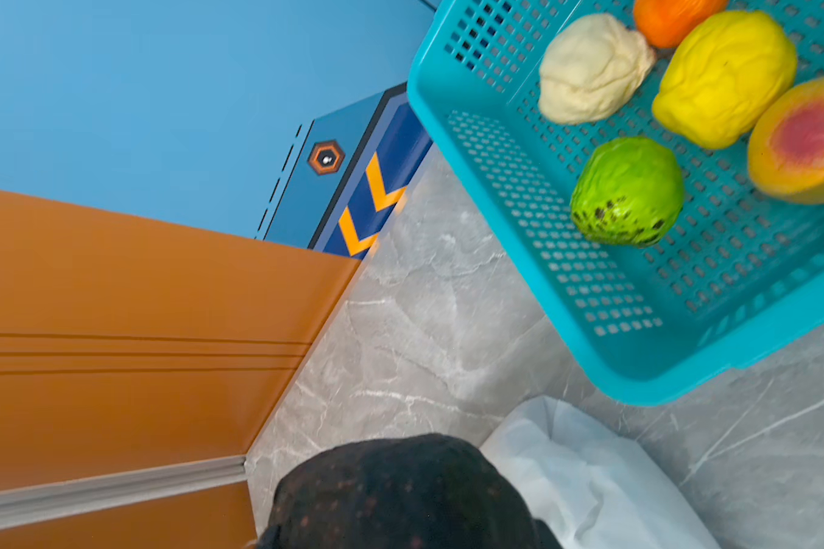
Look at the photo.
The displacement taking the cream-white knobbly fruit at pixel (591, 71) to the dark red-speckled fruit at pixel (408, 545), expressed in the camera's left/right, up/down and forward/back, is 5 inches left, 8 inches down and 9 inches back.
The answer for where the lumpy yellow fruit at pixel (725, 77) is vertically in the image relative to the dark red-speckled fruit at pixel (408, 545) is up.
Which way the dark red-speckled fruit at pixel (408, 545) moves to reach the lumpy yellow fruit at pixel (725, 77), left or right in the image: right.
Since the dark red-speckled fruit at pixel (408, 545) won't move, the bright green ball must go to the left in the image to meet it.
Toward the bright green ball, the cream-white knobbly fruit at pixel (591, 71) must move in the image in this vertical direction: down.
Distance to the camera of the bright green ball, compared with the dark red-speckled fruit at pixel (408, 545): farther.
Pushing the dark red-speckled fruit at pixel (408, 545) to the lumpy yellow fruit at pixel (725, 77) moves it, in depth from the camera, farther
